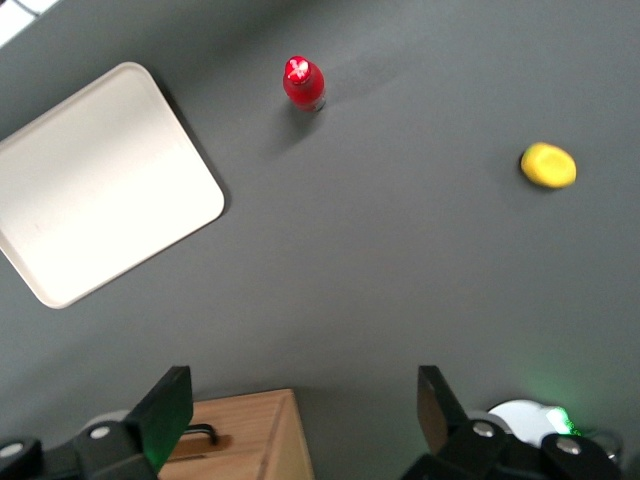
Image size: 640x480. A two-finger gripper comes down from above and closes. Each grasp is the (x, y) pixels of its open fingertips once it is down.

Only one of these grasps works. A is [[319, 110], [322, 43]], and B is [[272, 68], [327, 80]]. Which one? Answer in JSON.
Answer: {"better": "B", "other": "slips"}

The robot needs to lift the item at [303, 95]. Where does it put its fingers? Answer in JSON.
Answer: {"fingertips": [[282, 101], [321, 51]]}

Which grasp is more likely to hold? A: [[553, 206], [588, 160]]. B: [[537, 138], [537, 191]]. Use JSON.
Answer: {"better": "B", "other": "slips"}

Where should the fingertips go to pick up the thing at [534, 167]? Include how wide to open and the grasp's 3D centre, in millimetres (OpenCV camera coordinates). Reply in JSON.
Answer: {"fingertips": [[530, 188], [556, 145]], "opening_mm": 73, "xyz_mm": [342, -115, 598]}

